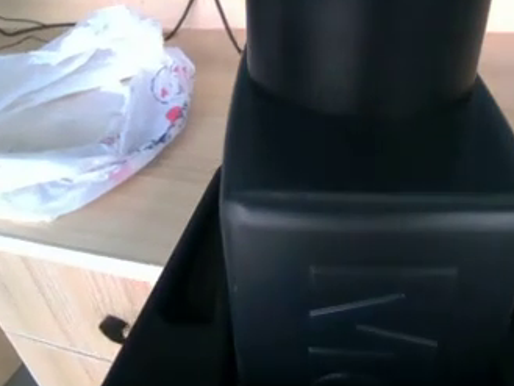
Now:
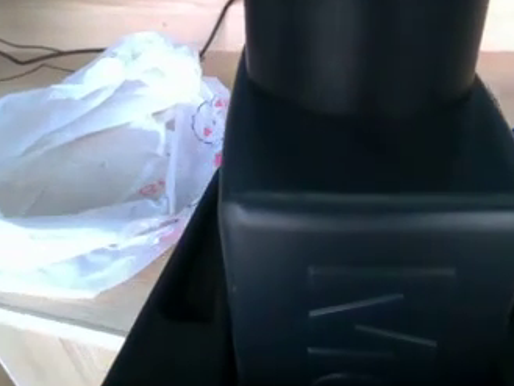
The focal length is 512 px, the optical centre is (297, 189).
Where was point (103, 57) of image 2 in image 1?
[77, 27]
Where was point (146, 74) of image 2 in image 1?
[114, 43]
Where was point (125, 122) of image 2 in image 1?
[96, 86]
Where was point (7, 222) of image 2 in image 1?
out of view
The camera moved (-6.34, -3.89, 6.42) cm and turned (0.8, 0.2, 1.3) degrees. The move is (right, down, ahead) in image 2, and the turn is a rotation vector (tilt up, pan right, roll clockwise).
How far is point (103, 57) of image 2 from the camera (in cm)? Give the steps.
In image 1: (77, 27)
Lens distortion: small
Without the rotation = (77, 27) rotated by (-0.8, -0.2, -1.3) degrees = (72, 40)
Parallax in x = 72 - 103 = -31 px
Pixels from centre = 72 - 297 = -225 px
Depth = (focal length * move right - pixels from centre * move ahead) / parallax = (512 * (-6.34) - (-225) * 6.42) / (-31) = (-3246.08 - (-1444.5)) / (-31) = -1801.58 / (-31) = 58.1 cm
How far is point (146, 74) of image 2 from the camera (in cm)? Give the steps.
In image 1: (114, 43)
Lens distortion: small
Without the rotation = (114, 43) rotated by (-0.8, -0.2, -1.3) degrees = (110, 55)
Parallax in x = 110 - 146 = -36 px
Pixels from centre = 110 - 297 = -187 px
Depth = (focal length * move right - pixels from centre * move ahead) / parallax = (512 * (-6.34) - (-187) * 6.42) / (-36) = (-3246.08 - (-1200.54)) / (-36) = -2045.54 / (-36) = 56.8 cm
